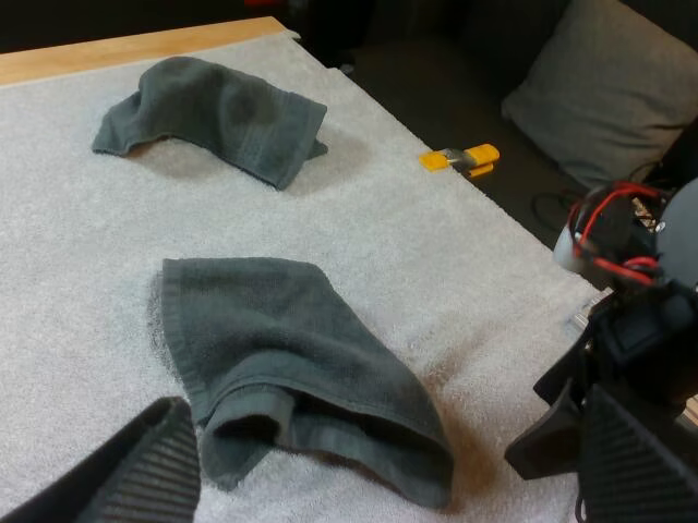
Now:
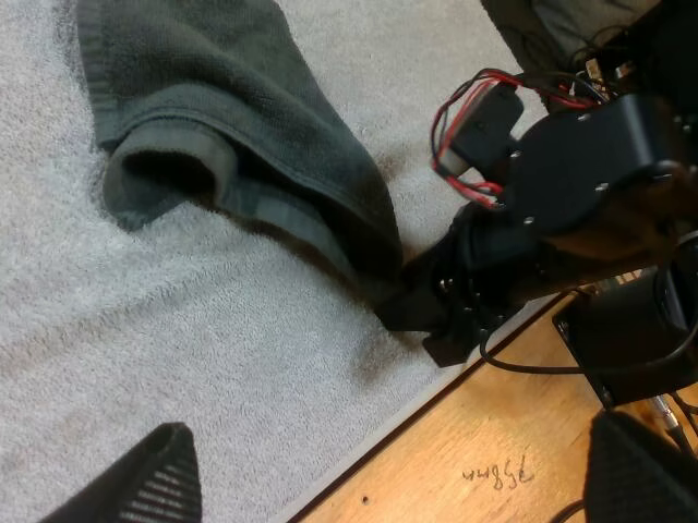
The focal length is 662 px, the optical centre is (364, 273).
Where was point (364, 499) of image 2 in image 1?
out of view
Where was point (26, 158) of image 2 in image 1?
hidden
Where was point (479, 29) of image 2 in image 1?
[499, 226]
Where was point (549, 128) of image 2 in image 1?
moved
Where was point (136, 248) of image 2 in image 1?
[235, 506]
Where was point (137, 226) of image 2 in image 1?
[233, 485]
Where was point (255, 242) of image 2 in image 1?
[333, 475]
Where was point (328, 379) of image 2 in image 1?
out of view
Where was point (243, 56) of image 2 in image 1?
[296, 319]
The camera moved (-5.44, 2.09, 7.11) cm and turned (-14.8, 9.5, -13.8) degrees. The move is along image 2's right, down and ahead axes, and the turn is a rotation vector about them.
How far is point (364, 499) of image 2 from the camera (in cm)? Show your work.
Match in image 1: out of view, so can't triangulate
Estimated depth ≈ 41.3 cm
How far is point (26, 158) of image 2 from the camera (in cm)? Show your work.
Match in image 1: hidden, so can't triangulate
Estimated depth ≈ 36.9 cm
